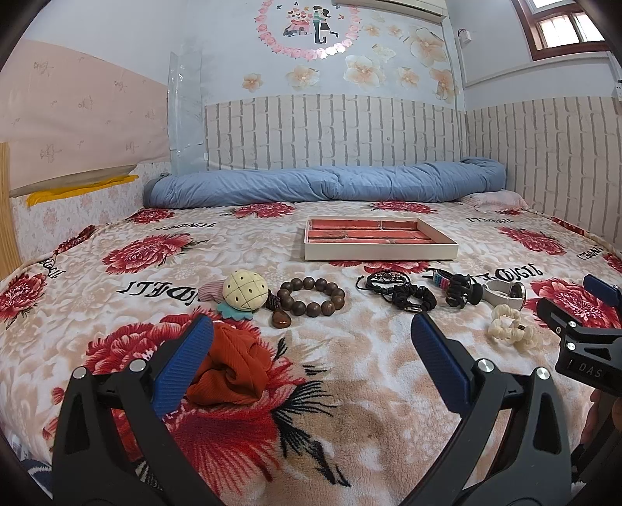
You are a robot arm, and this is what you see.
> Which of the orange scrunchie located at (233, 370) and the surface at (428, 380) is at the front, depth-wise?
The orange scrunchie located at (233, 370)
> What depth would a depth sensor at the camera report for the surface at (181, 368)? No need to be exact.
Around 7 cm
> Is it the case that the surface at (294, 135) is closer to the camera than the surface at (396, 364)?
No
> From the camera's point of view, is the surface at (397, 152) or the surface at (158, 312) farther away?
The surface at (397, 152)
